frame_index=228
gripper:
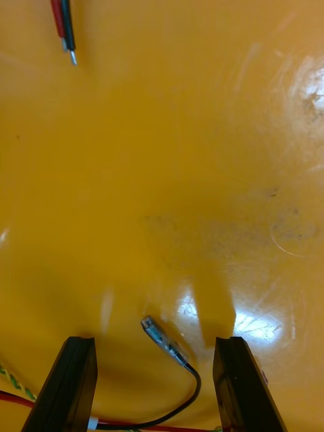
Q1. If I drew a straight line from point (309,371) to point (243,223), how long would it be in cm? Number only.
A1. 8.1

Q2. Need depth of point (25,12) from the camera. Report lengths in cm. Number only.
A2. 6.1

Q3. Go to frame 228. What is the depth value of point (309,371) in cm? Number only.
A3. 11.4

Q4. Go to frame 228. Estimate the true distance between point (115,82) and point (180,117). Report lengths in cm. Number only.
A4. 1.9

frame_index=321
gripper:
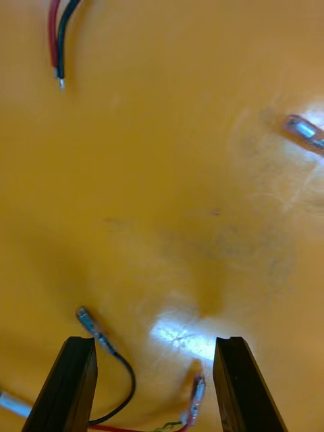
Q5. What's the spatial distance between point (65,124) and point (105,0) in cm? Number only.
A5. 3.6

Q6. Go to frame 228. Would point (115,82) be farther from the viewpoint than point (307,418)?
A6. No.

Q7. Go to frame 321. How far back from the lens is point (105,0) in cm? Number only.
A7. 7.4

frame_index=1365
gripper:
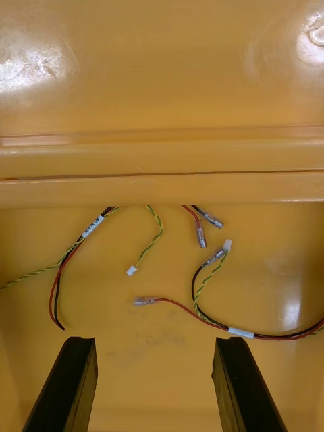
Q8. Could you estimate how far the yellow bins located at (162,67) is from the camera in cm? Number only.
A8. 17.3

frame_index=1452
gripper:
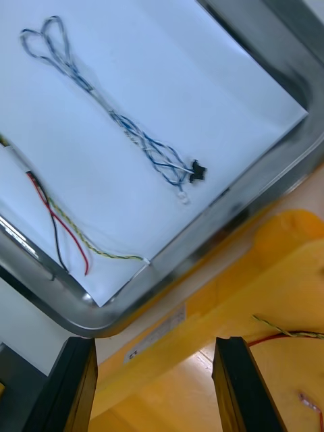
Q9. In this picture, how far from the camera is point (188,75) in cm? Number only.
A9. 16.7

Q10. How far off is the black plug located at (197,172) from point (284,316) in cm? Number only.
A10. 13.8

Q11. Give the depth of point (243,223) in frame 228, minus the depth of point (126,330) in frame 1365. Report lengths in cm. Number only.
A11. -15.5

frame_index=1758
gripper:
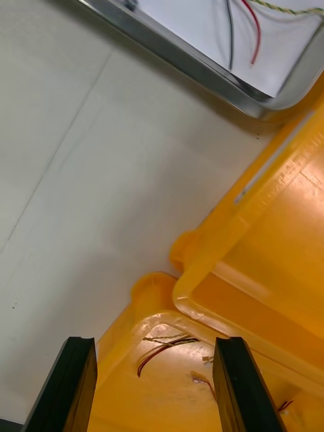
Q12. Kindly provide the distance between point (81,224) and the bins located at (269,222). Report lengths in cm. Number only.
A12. 18.9

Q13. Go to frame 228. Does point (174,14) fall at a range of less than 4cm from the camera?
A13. No.

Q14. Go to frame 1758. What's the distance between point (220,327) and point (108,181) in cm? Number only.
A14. 16.2

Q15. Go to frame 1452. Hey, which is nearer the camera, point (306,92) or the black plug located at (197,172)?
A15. point (306,92)

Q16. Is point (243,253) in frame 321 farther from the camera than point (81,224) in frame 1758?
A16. No.

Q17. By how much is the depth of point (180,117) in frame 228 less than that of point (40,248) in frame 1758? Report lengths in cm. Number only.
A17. 18.5

